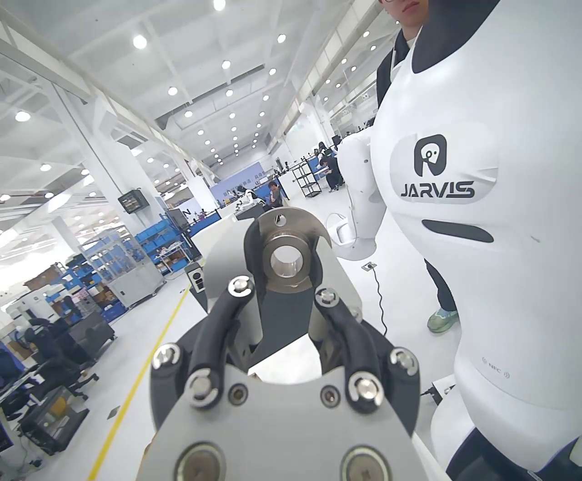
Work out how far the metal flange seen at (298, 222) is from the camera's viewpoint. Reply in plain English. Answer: Depth: 0.13 m.
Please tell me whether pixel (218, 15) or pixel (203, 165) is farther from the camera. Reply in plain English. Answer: The more distant is pixel (203, 165).
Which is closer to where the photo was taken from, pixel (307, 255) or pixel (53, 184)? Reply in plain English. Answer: Going with pixel (307, 255).
